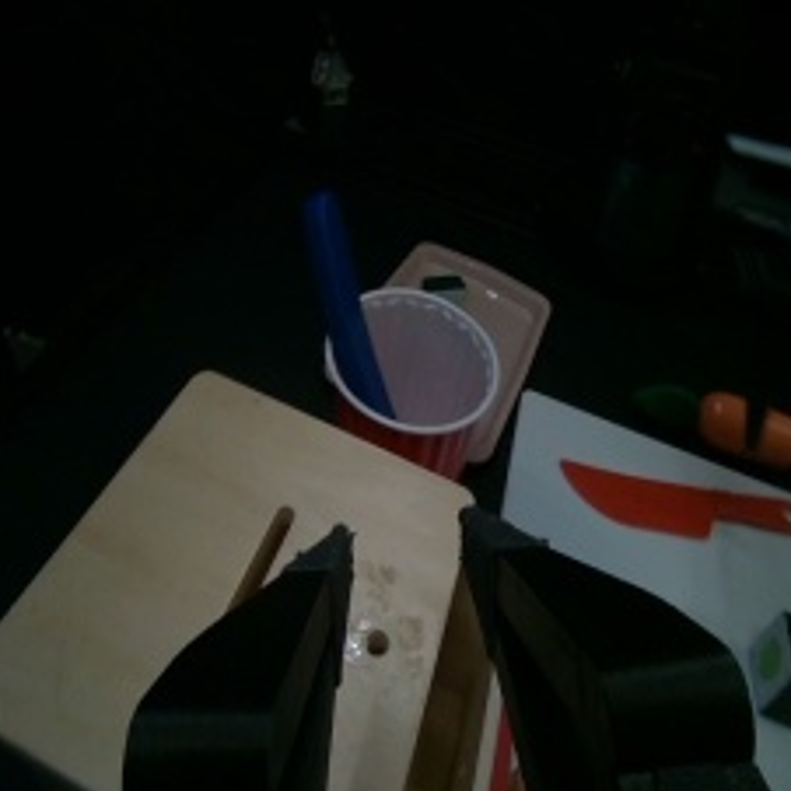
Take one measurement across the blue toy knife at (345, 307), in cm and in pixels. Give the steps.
Actual size: about 1.9 cm
Endpoints: (324, 312), (358, 304)
Size in pixels = sqrt((358 - 324)^2 + (312 - 304)^2) = 35 px
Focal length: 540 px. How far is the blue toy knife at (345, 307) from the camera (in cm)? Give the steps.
Depth = focal length * actual size / size in pixels = 540 * 1.9 / 35 = 29.3 cm
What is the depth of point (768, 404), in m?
0.499
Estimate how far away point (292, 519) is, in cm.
23.1
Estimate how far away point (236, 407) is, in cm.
25.7
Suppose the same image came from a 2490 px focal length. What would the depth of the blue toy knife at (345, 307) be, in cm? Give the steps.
Depth = focal length * actual size / size in pixels = 2490 * 1.9 / 35 = 135.2 cm
